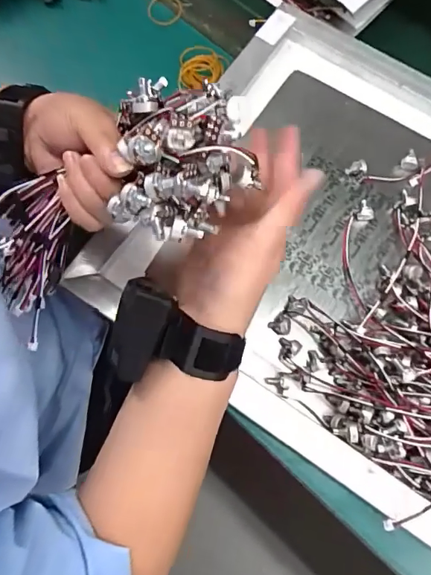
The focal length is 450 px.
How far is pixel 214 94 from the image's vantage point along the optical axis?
28.1 cm

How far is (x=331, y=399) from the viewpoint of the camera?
1.386 ft

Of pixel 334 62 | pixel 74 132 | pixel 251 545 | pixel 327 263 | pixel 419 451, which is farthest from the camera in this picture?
pixel 251 545

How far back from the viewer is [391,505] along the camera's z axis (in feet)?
1.28

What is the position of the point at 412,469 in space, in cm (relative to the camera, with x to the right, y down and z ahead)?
(16.5, 15.2, 39.2)

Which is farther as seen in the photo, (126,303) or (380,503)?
(380,503)

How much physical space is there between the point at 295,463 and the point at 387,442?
0.264 feet

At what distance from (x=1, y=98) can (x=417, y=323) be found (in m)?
0.40

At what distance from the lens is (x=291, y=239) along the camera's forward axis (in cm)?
46.4

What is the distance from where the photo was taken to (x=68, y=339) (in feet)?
1.71

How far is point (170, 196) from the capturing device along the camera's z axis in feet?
0.86

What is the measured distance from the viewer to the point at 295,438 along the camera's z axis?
0.40 metres

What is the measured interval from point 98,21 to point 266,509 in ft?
3.53

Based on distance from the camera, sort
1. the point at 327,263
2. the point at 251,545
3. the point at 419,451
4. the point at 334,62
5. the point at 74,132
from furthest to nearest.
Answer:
the point at 251,545
the point at 334,62
the point at 327,263
the point at 419,451
the point at 74,132

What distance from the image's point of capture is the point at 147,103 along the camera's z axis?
0.26 meters

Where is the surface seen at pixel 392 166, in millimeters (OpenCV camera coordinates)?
(191, -132, 487)

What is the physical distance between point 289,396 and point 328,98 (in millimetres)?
340

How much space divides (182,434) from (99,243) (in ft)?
0.70

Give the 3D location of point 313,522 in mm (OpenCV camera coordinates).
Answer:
(230, 553, 1098)

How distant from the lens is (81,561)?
11.65 inches

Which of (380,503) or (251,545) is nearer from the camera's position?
(380,503)

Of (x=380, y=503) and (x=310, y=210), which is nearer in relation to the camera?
(x=380, y=503)

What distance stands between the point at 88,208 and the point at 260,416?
0.23 m
